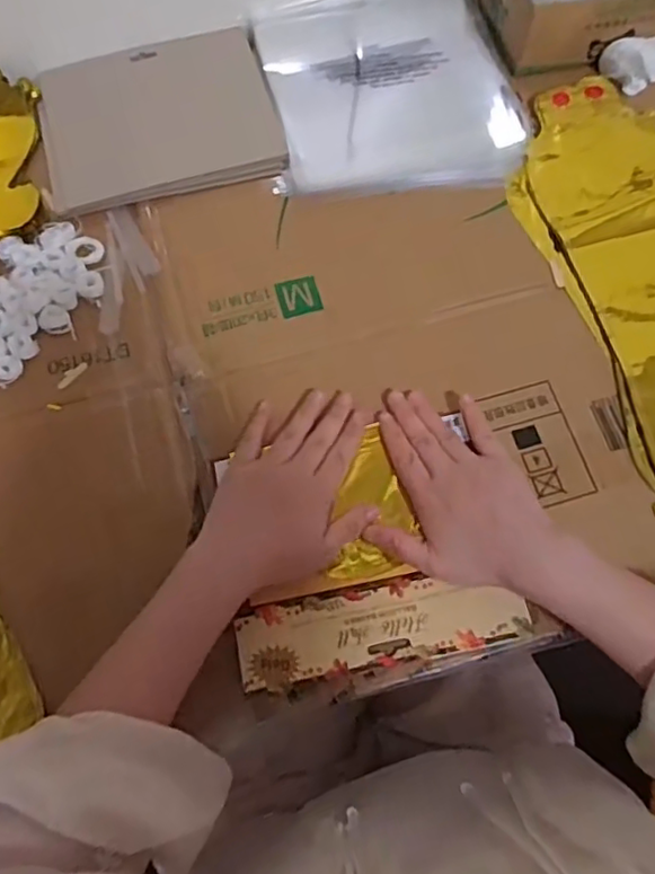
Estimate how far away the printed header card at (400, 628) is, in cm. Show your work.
Opposite edges: (238, 661), (526, 603)
Actual size ≈ 19.4 cm
Apparent size = sqrt((526 - 238)^2 + (661 - 603)^2) = 294 px
Focal length ≈ 670 px
Depth = focal length * actual size / apparent size = 670 * 19.4 / 294 = 44.2 cm
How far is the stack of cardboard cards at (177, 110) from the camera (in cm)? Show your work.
Opposite edges: (42, 145), (271, 99)
Actual size ≈ 20.6 cm
Apparent size = sqrt((271 - 42)^2 + (145 - 99)^2) = 234 px
Depth = focal length * actual size / apparent size = 670 * 20.6 / 234 = 59.0 cm
